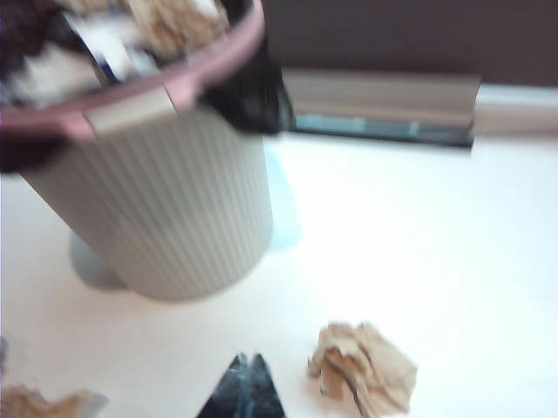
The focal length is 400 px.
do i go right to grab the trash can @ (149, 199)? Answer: No.
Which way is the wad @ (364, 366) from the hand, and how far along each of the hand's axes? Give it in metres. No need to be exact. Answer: right 0.07, then down 0.19, then forward 0.14
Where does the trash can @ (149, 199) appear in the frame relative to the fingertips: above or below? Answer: Above.
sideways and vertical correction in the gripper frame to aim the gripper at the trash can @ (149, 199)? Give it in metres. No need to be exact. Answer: left 0.09, then down 0.07
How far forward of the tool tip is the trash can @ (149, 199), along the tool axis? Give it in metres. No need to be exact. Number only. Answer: 0.19
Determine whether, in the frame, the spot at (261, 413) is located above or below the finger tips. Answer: Below.
